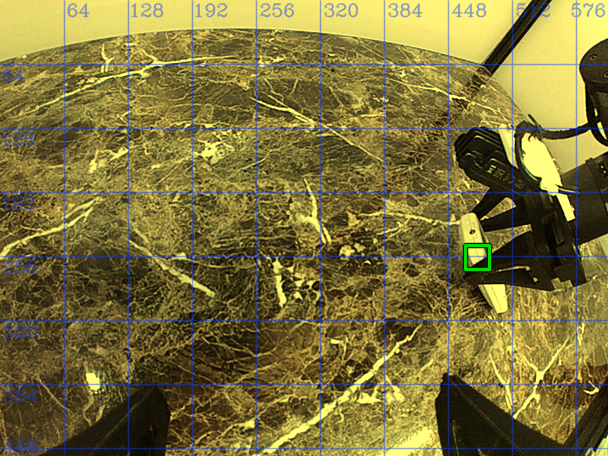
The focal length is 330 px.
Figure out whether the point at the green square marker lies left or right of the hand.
Right for the point at the green square marker.

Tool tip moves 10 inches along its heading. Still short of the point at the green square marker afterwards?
no

